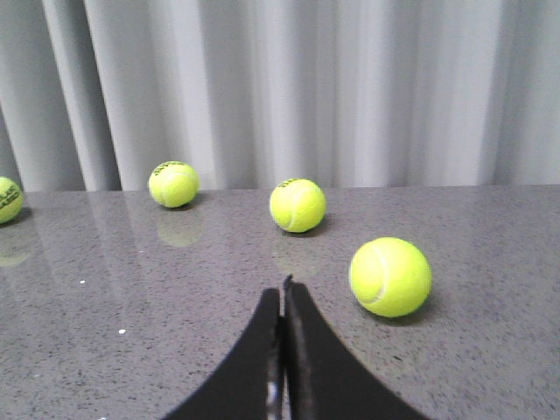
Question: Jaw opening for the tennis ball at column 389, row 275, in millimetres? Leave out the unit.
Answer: 66

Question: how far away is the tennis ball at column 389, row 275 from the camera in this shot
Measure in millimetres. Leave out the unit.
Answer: 344

